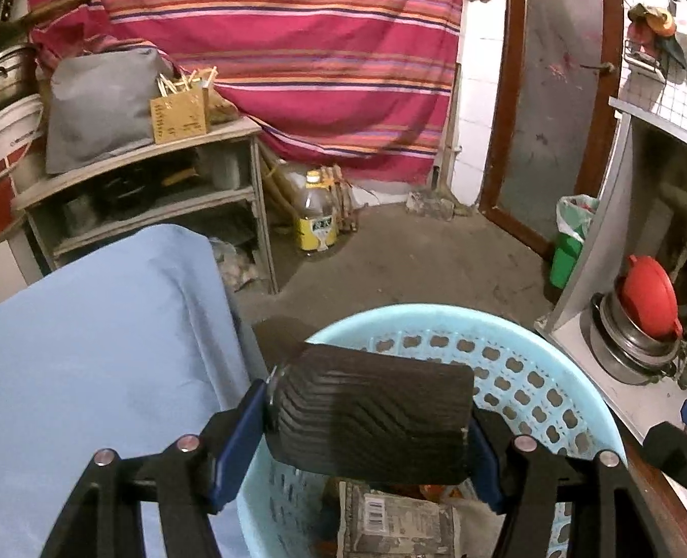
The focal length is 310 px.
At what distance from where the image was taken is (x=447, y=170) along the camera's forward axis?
5.251 ft

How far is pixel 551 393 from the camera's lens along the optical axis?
19.8 centimetres

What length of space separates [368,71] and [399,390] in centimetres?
134.3

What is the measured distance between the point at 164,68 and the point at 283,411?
38.71 inches

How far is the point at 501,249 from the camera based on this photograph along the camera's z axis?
4.335 ft

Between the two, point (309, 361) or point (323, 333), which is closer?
point (309, 361)

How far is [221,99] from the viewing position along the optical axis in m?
0.803

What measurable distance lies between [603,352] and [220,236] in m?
1.260

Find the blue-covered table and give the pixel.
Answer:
[80,351]

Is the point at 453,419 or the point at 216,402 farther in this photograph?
the point at 216,402

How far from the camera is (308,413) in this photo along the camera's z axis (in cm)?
9.4

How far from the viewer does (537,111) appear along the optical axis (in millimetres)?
1067

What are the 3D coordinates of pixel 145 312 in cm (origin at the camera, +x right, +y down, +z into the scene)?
(-19.0, 2.9, 25.5)

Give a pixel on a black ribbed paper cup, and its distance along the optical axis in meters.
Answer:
(372, 417), 0.091 meters

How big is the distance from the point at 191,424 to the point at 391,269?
1051 millimetres

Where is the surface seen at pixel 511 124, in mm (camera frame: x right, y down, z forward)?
(795, -762, 1212)

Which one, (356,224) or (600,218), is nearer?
(600,218)

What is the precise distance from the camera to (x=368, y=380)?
10.0 centimetres

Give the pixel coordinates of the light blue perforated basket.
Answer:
(552, 387)

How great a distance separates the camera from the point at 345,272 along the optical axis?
3.777 ft
